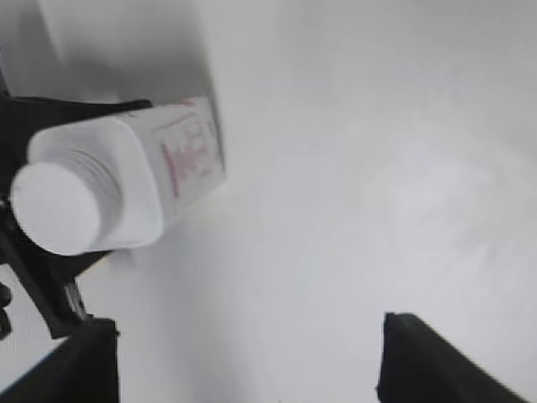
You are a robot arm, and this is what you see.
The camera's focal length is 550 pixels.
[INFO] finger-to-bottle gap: 12.2 centimetres
